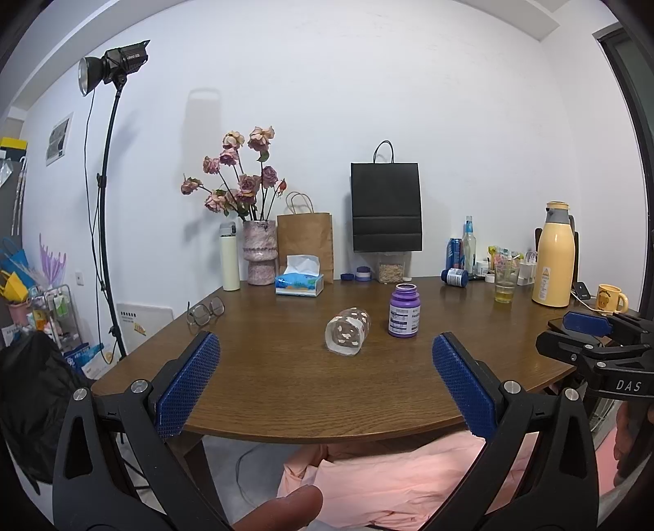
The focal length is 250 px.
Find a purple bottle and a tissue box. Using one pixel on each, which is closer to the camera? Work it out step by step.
Purple bottle: pixel (405, 299), depth: about 45.9 cm
Tissue box: pixel (301, 284), depth: about 76.0 cm
Compare the depths: 45.9 < 76.0
Answer: purple bottle
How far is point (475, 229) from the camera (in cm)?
99.9
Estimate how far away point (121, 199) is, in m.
0.949
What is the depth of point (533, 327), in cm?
41.9
